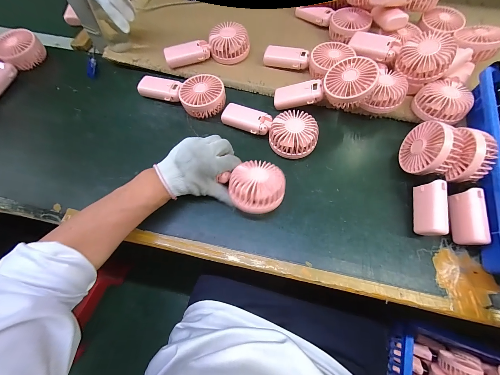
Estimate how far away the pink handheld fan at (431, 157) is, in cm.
36.6
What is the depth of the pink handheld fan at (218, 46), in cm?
50.1
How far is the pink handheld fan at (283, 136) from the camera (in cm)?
43.1
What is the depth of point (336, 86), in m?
0.41
